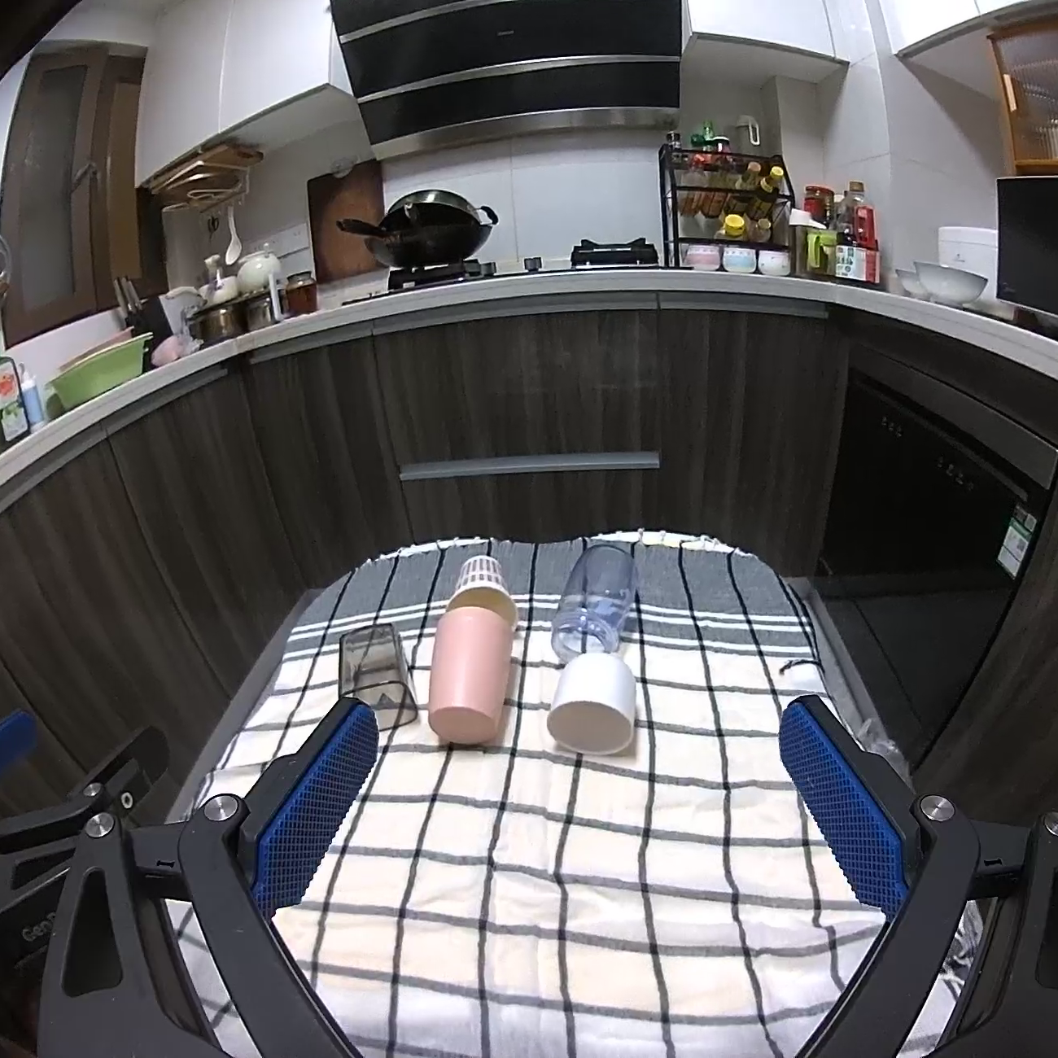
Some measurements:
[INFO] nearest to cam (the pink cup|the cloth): cloth
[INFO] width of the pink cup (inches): 2.6
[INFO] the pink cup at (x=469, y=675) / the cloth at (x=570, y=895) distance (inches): 7.6
